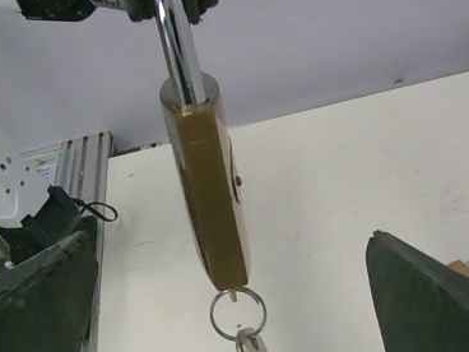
Operator: How far does the long-shackled brass padlock at x=189, y=93 sit from the gripper fingertips?
a) 1.9 inches
b) 1.0 inches
Robot: a
